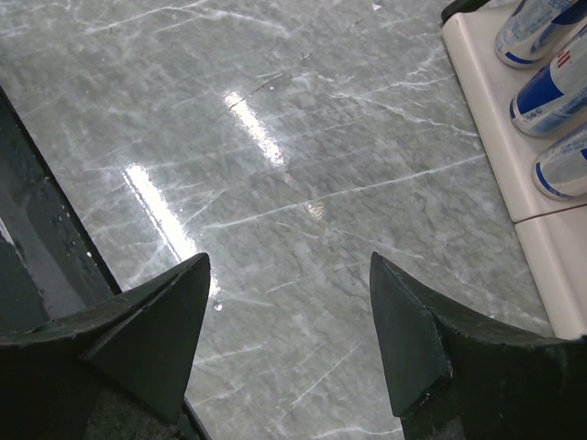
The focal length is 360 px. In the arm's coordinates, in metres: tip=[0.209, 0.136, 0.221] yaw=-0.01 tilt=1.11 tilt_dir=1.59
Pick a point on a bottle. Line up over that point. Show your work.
Bottle: at (538, 23)
Spot straight below the gripper: (309, 286)
Error right in the picture ~ 0.207 m
Error up in the picture ~ 0.224 m
Picture right, in the arm's axes = (cos(yaw), sin(yaw)) = (cos(-0.01), sin(-0.01)) = (1.000, -0.010)
Picture up, in the arm's axes = (-sin(yaw), cos(yaw)) = (0.010, 1.000)
Move = error right * picture right + error up * picture up = 0.207 * (1.000, -0.010) + 0.224 * (0.010, 1.000) = (0.209, 0.222) m
New position = tip + move = (0.209, 0.136) + (0.209, 0.222) = (0.418, 0.358) m
Length of the move = sqrt(0.209**2 + 0.222**2) = 0.305 m
Lined up already (within 0.02 m)? 0.305 >= 0.02, so no
